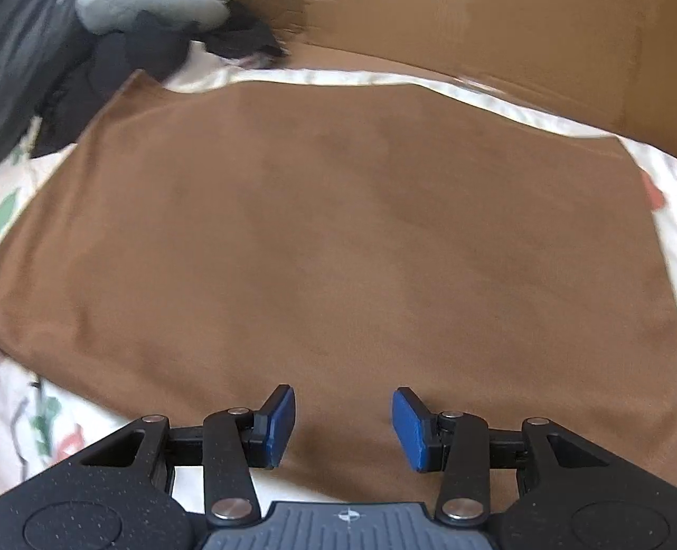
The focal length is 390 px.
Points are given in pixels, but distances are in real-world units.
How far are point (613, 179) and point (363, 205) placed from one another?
198 mm

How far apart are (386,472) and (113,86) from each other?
0.508m

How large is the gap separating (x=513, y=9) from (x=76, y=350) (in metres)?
0.505

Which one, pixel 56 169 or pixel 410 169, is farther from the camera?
pixel 56 169

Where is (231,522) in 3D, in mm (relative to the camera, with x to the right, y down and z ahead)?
(-17, 38, 50)

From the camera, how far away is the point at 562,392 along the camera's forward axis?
14.9cm

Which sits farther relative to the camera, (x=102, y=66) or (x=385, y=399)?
(x=102, y=66)

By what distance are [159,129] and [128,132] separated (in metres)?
0.042

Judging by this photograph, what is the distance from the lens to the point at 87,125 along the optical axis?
15.55 inches

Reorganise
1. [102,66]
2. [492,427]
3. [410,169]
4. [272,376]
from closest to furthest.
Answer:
[492,427] < [272,376] < [410,169] < [102,66]

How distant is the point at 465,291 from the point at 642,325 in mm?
103

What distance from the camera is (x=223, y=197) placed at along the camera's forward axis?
0.902 feet

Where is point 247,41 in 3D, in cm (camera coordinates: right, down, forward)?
(-14.0, -35.9, 51.5)

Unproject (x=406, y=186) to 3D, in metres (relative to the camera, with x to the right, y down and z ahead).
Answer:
(0.045, -0.059, 0.253)

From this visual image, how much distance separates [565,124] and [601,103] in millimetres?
67

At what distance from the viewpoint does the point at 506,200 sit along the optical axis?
0.765 feet

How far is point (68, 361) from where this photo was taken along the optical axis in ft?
0.636

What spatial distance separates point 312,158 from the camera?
0.288 m

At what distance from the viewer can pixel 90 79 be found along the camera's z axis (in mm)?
403

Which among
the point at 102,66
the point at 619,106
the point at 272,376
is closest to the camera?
the point at 272,376

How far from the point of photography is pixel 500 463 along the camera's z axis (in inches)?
3.07

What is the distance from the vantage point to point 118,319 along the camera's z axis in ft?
0.695

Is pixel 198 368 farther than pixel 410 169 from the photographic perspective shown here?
No
